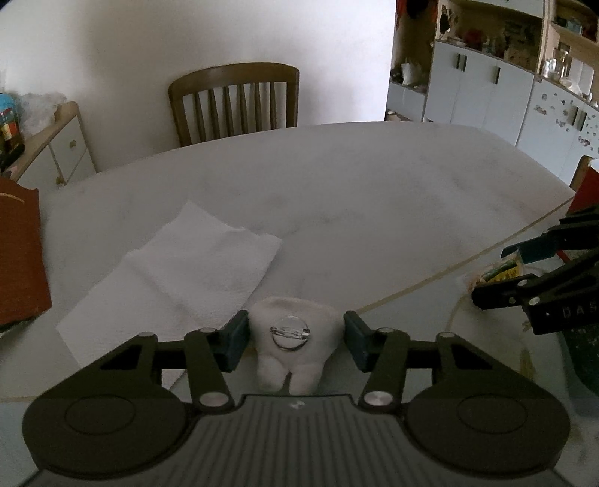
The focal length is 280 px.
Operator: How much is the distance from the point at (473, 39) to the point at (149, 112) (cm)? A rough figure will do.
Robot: 262 centimetres
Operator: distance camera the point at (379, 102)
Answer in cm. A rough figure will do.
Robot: 115 centimetres
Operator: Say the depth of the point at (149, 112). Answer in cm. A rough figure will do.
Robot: 81 centimetres
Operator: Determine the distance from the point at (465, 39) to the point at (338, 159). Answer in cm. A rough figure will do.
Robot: 268 centimetres
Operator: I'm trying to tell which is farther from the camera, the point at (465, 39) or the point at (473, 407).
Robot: the point at (465, 39)
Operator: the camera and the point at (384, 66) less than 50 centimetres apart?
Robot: no
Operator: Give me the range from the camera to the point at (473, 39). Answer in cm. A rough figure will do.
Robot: 157 centimetres
